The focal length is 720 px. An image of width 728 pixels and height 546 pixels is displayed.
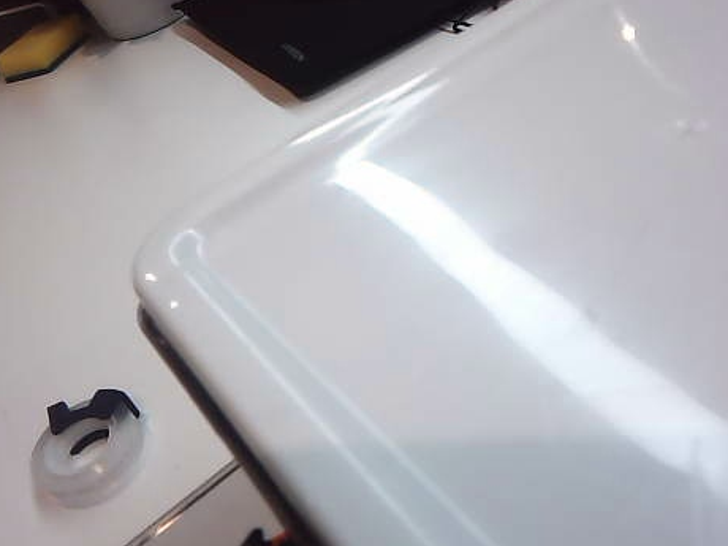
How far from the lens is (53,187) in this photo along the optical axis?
1.916 feet

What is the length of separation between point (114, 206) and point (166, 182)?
0.042 m

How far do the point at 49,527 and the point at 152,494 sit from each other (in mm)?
48

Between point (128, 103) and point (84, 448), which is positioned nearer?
point (84, 448)

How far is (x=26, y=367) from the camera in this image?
0.402 m

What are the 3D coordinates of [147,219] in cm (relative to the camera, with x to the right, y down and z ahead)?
(-14.9, -3.7, 49.4)

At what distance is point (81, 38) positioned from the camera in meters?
0.910

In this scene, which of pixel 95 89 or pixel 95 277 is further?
pixel 95 89

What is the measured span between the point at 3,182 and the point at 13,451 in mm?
350

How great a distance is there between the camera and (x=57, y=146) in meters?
0.653

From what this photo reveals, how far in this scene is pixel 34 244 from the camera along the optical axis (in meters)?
0.516

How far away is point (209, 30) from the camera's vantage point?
2.364 ft

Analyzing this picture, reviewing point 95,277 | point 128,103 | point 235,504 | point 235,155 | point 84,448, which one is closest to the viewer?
point 235,504

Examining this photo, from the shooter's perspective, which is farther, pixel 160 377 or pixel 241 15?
pixel 241 15

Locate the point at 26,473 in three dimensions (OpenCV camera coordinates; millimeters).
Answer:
(-160, 95, 337)

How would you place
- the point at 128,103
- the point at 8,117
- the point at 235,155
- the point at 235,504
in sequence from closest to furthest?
the point at 235,504
the point at 235,155
the point at 128,103
the point at 8,117

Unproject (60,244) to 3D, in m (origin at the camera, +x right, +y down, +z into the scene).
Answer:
(-0.214, -0.020, 0.504)

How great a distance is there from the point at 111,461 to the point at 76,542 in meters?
0.038

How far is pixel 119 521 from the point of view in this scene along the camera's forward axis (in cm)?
29.8

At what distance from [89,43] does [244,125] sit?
0.436 metres

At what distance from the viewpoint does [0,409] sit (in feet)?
1.249

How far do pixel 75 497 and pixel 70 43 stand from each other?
73.2cm

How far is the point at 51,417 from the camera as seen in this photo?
1.097ft
